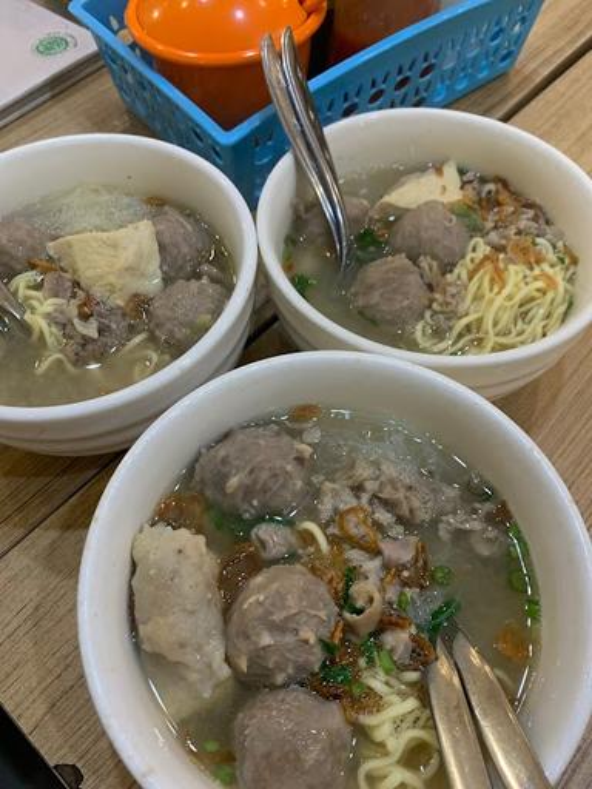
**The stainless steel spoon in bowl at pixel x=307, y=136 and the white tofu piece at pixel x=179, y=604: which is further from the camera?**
The stainless steel spoon in bowl is more distant.

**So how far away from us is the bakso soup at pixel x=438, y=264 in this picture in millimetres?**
522 millimetres, roughly.

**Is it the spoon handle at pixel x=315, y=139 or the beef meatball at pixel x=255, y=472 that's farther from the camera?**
Probably the spoon handle.

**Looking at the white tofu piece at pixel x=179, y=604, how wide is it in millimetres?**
32 millimetres, roughly.

